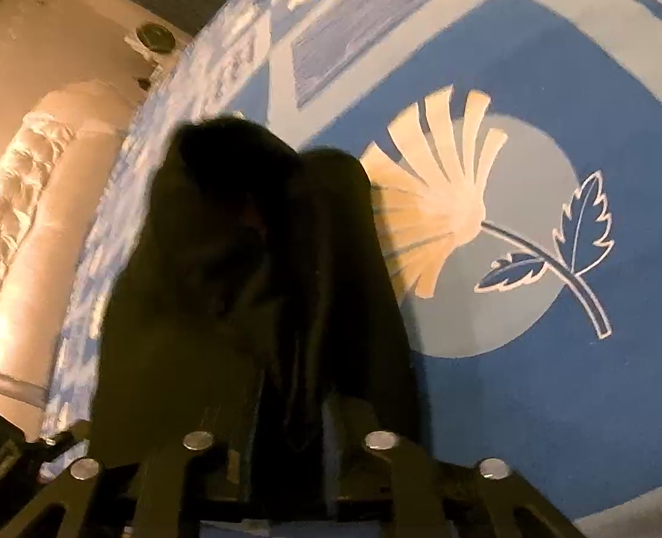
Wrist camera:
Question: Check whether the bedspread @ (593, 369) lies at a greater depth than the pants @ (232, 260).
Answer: no

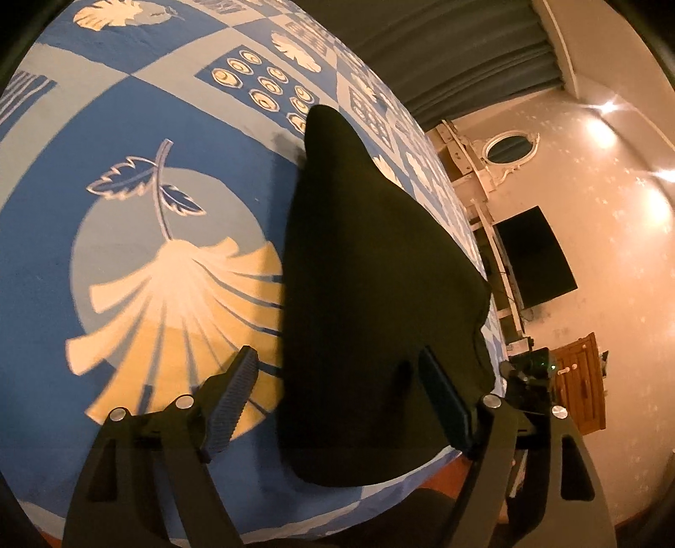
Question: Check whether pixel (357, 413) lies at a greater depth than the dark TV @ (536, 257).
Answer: no

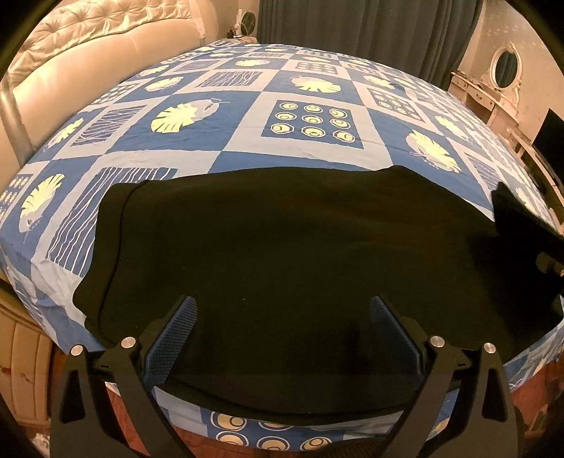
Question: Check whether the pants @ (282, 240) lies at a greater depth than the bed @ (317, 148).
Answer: no

